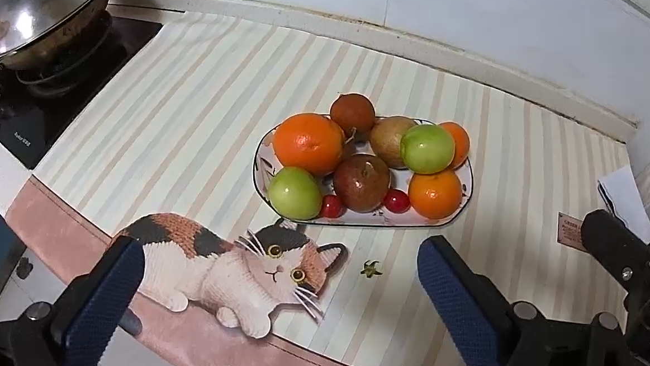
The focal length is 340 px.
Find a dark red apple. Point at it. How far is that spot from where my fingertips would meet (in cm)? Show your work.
Where the fingertips would meet: at (278, 228), depth ≈ 13.1 cm
Dark red apple: at (362, 182), depth ≈ 35.4 cm
Forward = object depth - fingertip depth = 35.4 - 13.1 = 22.3 cm
Right of the fingertips ≈ 8.8 cm
Down from the fingertips ≈ 1.1 cm
Distance = √(forward² + right² + down²) = √(22.3² + 8.8² + 1.1²) = 24.0 cm
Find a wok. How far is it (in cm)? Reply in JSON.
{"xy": [48, 17], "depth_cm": 45.9}
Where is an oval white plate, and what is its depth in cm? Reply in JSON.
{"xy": [467, 191], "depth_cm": 37.1}
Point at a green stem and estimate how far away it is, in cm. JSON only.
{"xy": [370, 270], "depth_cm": 35.0}
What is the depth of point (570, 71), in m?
0.407
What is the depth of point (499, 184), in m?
0.397
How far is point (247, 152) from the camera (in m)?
0.463
